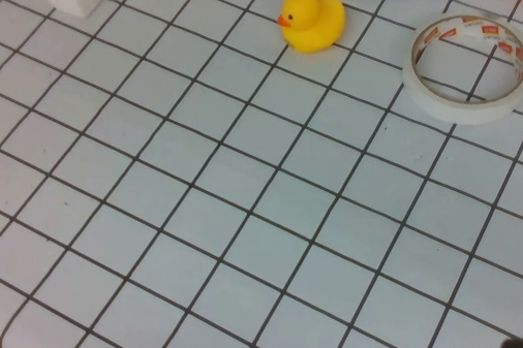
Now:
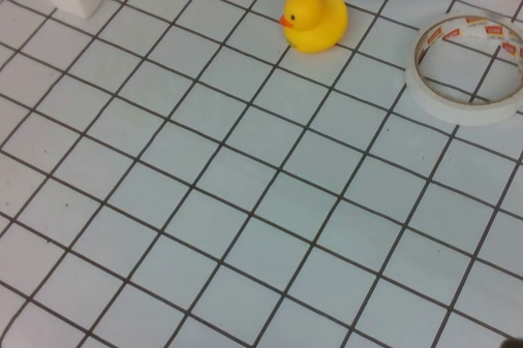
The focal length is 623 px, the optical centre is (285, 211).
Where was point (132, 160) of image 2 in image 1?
[131, 159]
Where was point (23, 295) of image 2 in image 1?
[23, 294]
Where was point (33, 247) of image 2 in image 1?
[33, 246]
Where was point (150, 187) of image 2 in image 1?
[149, 186]
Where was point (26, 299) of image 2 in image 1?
[26, 298]
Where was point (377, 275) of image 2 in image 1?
[376, 272]
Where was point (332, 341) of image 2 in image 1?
[331, 338]
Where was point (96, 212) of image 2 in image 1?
[96, 210]
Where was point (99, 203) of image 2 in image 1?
[99, 202]
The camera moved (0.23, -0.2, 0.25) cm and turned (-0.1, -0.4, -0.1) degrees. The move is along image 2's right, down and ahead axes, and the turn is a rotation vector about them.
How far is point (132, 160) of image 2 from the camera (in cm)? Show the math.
Match in image 1: (131, 159)
Lens distortion: small
Without the rotation = (131, 159) rotated by (0.1, 0.4, 0.1) degrees = (136, 158)
Shift in x = 136 - 132 = 4 px, too small to triangulate
Estimated depth ≈ 45.6 cm
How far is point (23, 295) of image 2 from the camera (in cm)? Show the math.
Match in image 1: (23, 294)
Lens distortion: small
Without the rotation = (23, 294) rotated by (0.1, 0.4, 0.1) degrees = (28, 292)
Shift in x = 28 - 23 = 5 px, too small to triangulate
Estimated depth ≈ 41.3 cm
